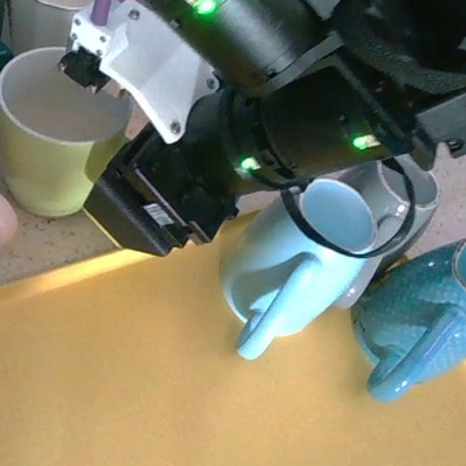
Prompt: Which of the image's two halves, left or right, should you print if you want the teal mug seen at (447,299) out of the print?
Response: Left.

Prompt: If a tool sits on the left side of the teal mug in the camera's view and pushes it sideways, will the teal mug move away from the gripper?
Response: Yes.

